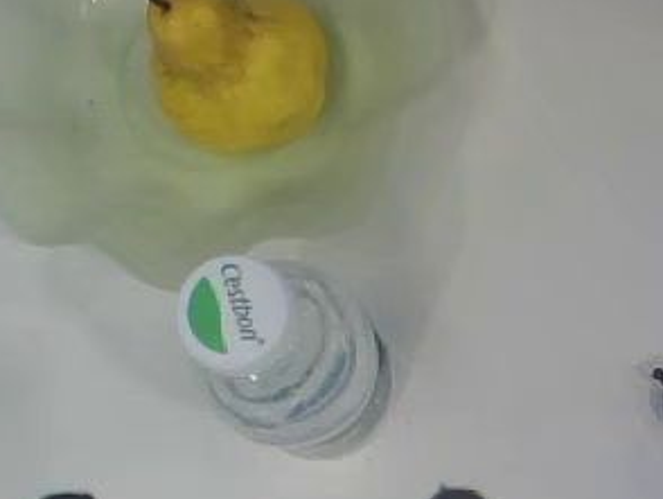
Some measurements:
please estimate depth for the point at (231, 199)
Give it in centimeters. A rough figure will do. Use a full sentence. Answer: Measured from the camera, the point at (231, 199) is 48 cm away.
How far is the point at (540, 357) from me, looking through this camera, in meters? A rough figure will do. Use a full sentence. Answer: Looking through the camera, the point at (540, 357) is about 0.45 m away.
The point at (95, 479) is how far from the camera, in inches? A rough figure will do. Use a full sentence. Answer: The point at (95, 479) lies at roughly 18 in from the camera.
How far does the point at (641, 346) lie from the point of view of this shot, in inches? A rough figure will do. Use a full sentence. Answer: The z-distance from the camera to the point at (641, 346) is 18 in.
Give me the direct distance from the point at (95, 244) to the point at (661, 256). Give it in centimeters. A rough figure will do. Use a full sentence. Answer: In the real scene, the point at (95, 244) and the point at (661, 256) are separated by 23 cm, point to point.
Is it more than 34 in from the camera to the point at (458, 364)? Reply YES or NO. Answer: NO
